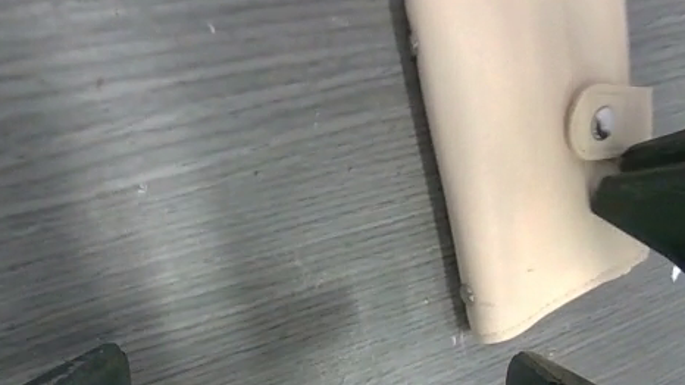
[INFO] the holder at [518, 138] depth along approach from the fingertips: 2.5 in
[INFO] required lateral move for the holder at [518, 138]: right
